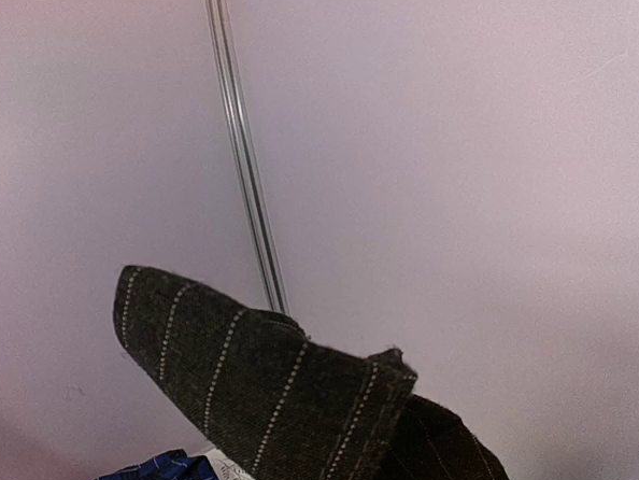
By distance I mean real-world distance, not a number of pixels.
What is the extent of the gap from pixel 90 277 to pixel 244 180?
1.122 ft

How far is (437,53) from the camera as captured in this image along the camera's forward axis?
0.349 m

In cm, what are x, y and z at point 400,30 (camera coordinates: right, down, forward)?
(9.6, -24.2, 37.2)

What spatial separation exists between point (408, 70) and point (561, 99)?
0.180 metres

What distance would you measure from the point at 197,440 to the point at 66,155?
61.0 cm

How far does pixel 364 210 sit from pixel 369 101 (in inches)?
5.94

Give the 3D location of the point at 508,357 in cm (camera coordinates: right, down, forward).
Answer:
(22.7, 14.2, 38.6)

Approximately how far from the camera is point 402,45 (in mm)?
378

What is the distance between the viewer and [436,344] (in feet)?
1.555

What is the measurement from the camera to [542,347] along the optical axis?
346 millimetres

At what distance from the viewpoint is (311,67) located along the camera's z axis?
50.3 cm

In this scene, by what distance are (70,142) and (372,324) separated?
57.7 cm

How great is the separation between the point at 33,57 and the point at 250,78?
40.2cm

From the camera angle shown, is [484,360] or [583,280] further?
[484,360]

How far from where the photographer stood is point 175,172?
61.9 cm

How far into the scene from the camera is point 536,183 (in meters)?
0.312

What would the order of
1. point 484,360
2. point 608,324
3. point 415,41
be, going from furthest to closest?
point 484,360 > point 415,41 > point 608,324

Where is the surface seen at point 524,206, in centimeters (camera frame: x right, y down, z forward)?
(20.6, -3.3, 32.9)

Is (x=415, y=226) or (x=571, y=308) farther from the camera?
(x=415, y=226)

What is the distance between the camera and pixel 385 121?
437 mm

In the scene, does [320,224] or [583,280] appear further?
[320,224]

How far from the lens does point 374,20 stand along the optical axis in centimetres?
39.3

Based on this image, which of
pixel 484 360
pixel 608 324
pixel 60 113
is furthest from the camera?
pixel 60 113
